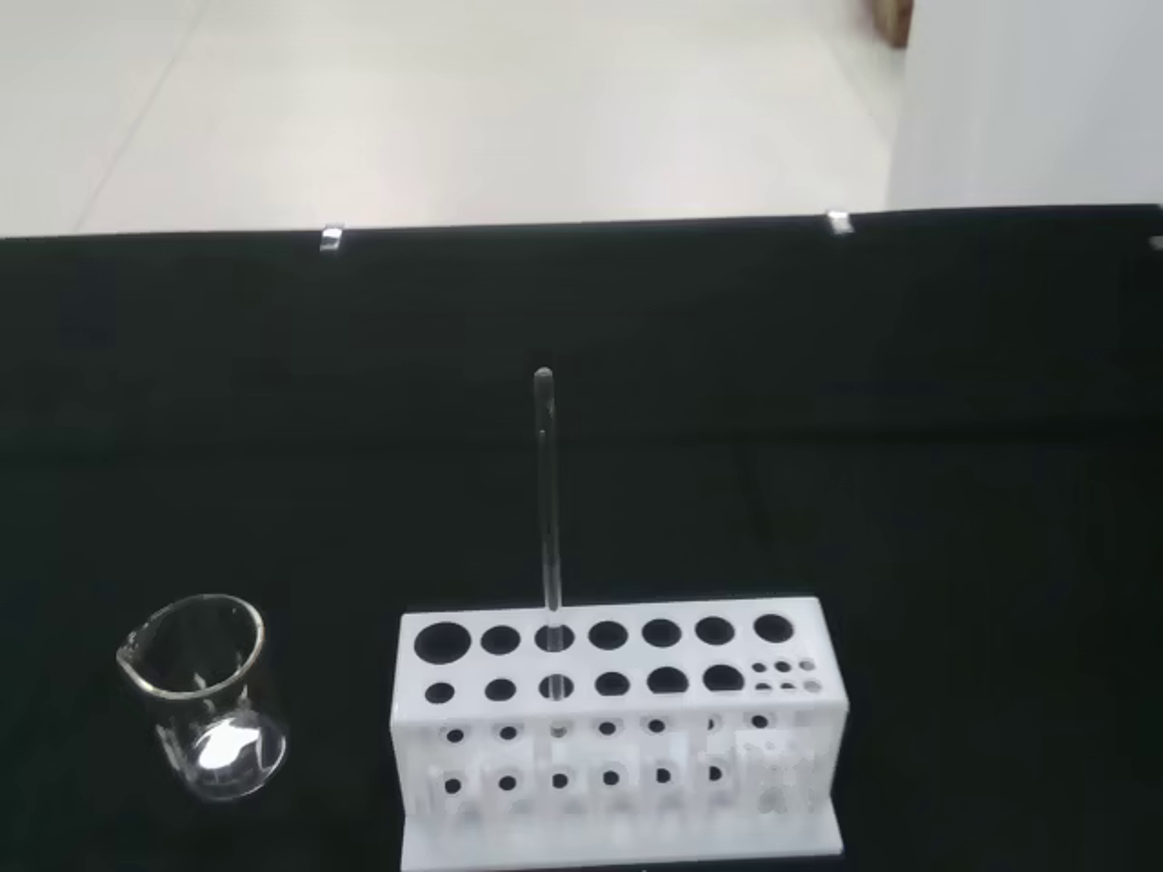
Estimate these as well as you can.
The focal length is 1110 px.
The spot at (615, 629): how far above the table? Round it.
It's 0.08 m up.
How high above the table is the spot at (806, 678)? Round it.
Its height is 0.09 m.
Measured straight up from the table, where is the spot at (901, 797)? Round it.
Its height is 0.00 m.
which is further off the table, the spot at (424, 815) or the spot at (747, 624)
The spot at (747, 624) is higher.
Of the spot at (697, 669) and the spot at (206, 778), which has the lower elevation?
The spot at (206, 778) is lower.
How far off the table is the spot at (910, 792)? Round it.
It's 0.00 m up.
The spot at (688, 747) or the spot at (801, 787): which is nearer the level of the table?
The spot at (801, 787) is lower.
